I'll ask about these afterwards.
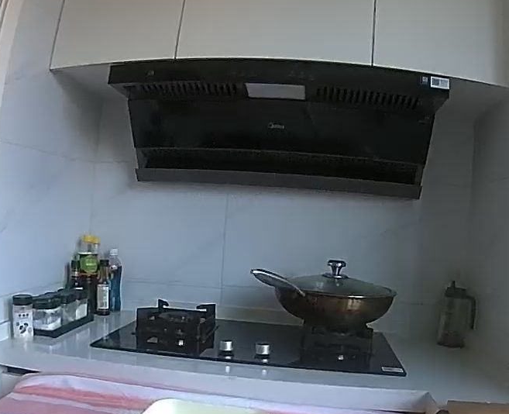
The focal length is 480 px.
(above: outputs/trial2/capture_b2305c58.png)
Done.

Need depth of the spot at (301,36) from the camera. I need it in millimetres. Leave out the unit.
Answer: 1165
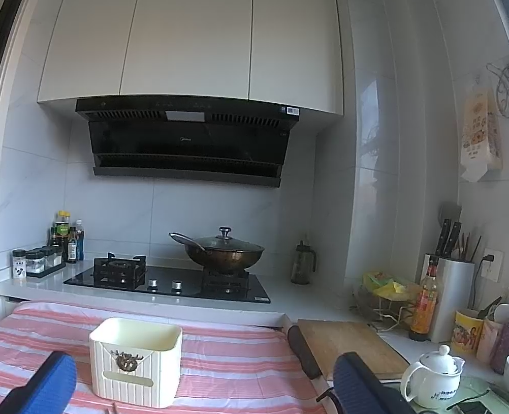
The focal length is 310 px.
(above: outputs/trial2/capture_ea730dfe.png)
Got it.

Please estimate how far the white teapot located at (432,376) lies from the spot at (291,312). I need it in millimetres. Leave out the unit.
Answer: 594
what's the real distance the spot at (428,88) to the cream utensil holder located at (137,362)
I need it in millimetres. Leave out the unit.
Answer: 1202
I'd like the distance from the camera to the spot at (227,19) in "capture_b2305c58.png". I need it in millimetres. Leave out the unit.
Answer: 1193
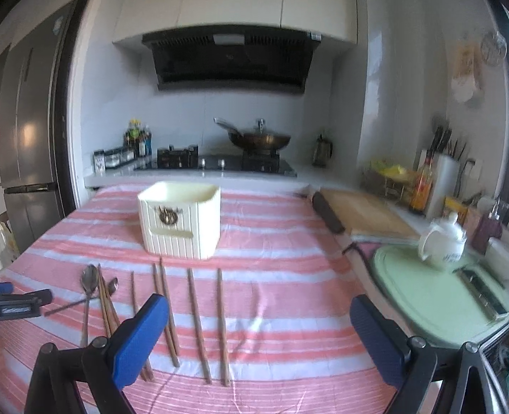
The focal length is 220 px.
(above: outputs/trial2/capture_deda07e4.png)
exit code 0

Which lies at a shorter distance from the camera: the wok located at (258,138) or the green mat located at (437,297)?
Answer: green mat
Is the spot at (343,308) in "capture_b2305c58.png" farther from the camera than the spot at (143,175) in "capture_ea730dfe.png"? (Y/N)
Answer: N.
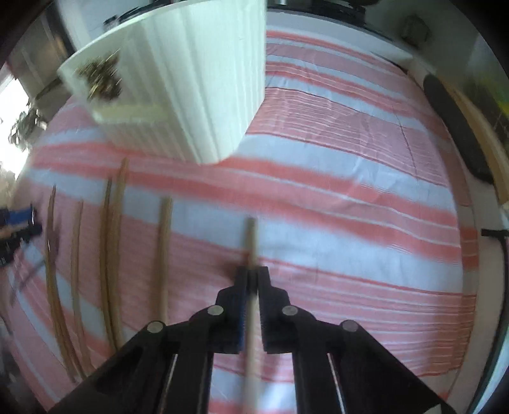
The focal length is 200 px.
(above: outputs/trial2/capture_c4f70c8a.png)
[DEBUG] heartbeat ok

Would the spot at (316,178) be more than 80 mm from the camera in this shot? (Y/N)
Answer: Y.
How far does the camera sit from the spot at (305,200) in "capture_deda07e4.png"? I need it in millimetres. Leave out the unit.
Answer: 801
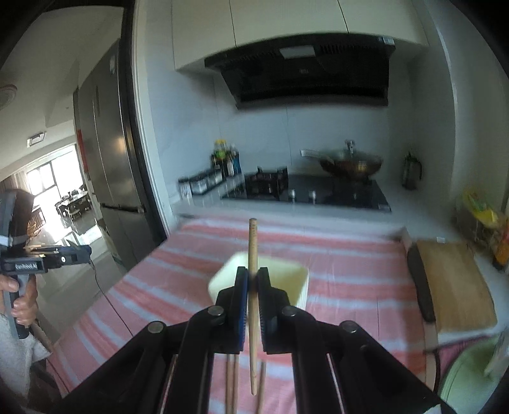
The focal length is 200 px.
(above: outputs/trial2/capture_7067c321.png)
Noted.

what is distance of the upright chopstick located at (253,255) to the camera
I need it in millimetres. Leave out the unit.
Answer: 128
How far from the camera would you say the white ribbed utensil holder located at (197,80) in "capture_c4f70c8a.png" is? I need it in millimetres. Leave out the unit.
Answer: 82
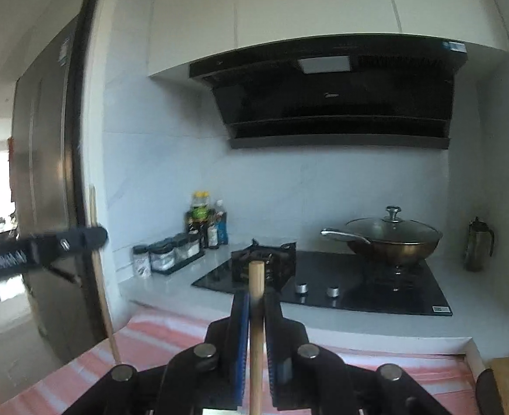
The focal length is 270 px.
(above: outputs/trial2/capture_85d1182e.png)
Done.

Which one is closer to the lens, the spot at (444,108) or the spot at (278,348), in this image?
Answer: spot at (278,348)
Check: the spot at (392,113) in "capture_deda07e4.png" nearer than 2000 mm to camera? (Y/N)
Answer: Y.
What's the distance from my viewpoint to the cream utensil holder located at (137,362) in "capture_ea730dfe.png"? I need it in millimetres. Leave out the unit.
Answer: 454
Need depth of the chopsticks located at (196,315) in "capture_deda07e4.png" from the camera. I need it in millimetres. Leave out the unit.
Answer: 296
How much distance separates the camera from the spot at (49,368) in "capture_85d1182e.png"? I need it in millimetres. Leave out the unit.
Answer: 1137
